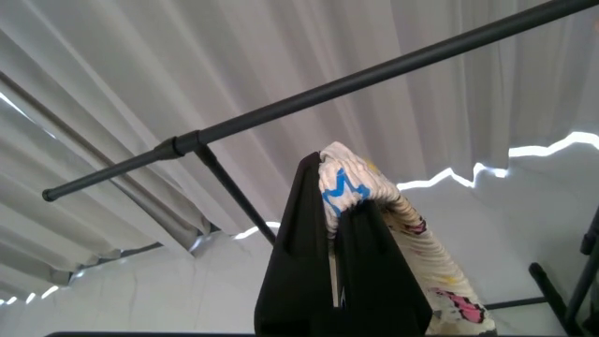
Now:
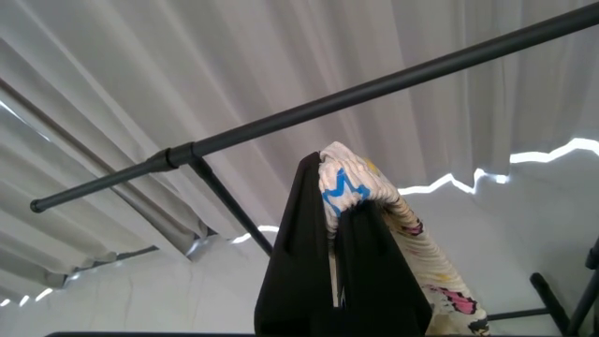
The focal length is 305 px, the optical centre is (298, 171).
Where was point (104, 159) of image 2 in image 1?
[107, 155]
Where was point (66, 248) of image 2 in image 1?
[71, 245]
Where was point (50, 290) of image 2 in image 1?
[55, 288]
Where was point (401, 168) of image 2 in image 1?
[401, 163]
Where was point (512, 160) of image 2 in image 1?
[511, 154]
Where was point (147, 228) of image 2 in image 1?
[150, 224]
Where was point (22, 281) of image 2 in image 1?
[28, 278]
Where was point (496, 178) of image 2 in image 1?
[495, 172]
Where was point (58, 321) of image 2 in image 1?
[63, 317]
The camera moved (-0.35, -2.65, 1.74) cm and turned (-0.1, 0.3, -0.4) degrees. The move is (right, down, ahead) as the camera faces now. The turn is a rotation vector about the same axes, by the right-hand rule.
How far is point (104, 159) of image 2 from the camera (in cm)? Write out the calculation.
In image 1: (107, 155)
Lens distortion: small
Corrected for the turn = (107, 155) rotated by (0.1, -0.3, 0.4) degrees = (105, 153)
Disparity in y = 153 - 159 = -6 px, too small to triangulate
Estimated depth: about 137.6 cm
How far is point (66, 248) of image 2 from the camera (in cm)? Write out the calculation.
In image 1: (71, 245)
Lens distortion: small
Corrected for the turn = (71, 245) rotated by (0.1, -0.3, 0.4) degrees = (68, 243)
Disparity in y = 243 - 248 = -5 px, too small to triangulate
Estimated depth: about 181.7 cm
